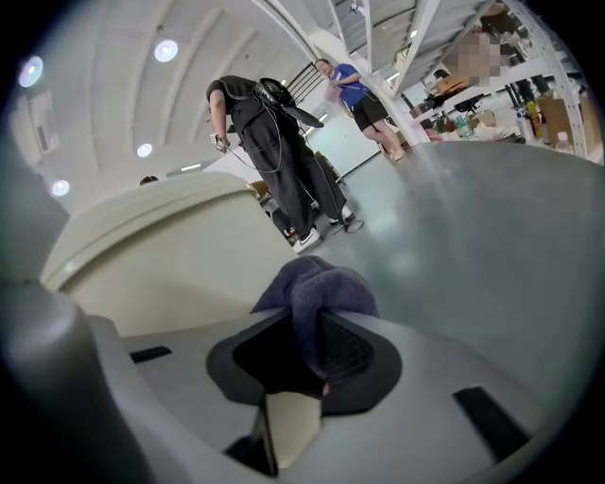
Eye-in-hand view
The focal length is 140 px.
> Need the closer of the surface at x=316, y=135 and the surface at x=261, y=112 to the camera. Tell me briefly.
The surface at x=261, y=112, by the look of it.
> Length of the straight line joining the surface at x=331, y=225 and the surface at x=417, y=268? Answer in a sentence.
I'd say 90.5 centimeters.
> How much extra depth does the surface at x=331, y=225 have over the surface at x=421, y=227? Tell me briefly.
Looks like 78.1 centimeters.
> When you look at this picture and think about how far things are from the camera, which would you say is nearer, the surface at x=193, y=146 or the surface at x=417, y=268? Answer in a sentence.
The surface at x=417, y=268 is in front.
